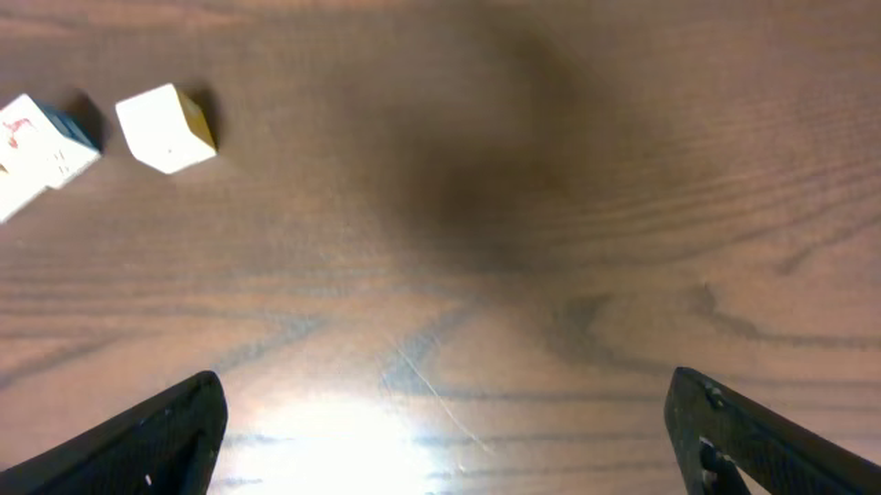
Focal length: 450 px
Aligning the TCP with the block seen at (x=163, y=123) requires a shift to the left.
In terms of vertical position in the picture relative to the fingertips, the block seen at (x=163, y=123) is further up.
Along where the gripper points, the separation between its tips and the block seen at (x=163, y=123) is 0.155 metres.
